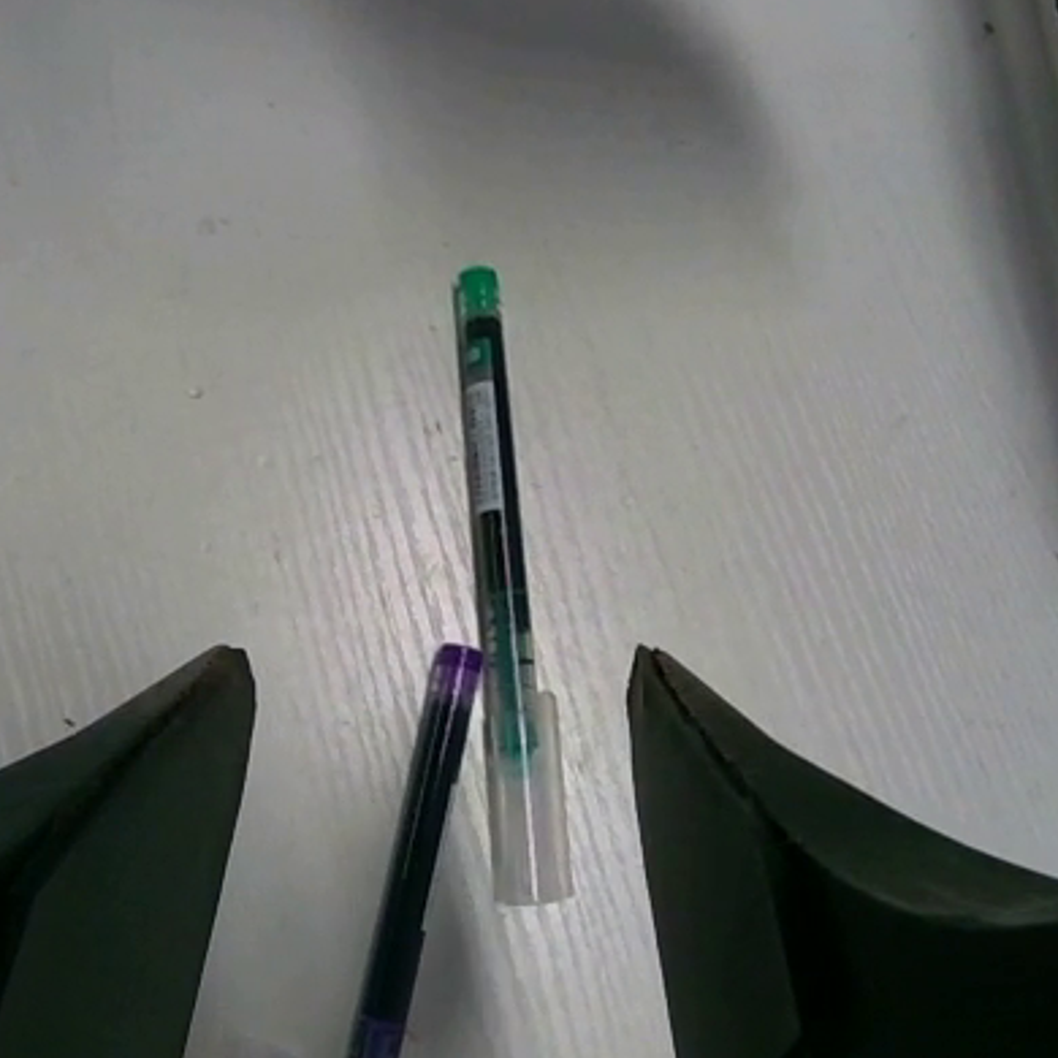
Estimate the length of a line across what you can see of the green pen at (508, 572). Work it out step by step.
Physical span: about 14.2 cm
Edges: (484, 266), (534, 901)
Span in pixels = sqrt((534 - 484)^2 + (901 - 266)^2) = 637 px
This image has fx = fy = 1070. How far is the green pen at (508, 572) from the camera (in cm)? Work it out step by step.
Distance from the camera = focal length * physical span / span in pixels = 1070 * 14.2 / 637 = 23.9 cm
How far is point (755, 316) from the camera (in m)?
0.26
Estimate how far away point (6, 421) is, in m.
0.23
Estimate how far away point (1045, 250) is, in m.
0.28
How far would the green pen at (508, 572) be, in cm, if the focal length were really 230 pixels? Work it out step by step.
Distance from the camera = focal length * physical span / span in pixels = 230 * 14.2 / 637 = 5.1 cm
